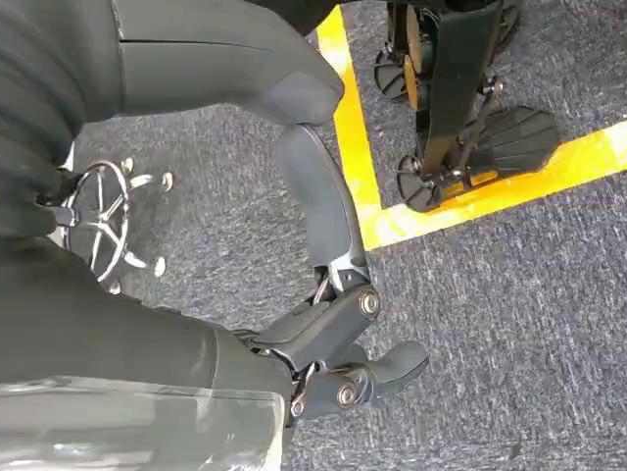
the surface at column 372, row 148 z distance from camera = 31 inches
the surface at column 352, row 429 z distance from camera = 29 inches
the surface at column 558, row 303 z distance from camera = 22 inches
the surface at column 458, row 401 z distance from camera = 25 inches
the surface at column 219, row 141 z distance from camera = 42 inches
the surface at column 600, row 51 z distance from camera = 22 inches
